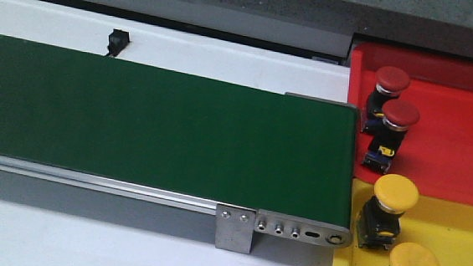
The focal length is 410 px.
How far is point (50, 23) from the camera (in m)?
0.569
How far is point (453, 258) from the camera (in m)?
0.403
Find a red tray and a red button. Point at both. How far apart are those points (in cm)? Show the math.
Red tray: at (467, 154), depth ≈ 49.5 cm
Red button: at (393, 79), depth ≈ 44.6 cm
Gap in the image plane ≈ 12.8 cm
Depth gap = 49.5 - 44.6 = 4.9 cm
Distance = sqrt(gap in the image plane^2 + depth gap^2) = sqrt(12.8^2 + 4.9^2) = 13.7 cm
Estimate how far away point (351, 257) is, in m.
0.376
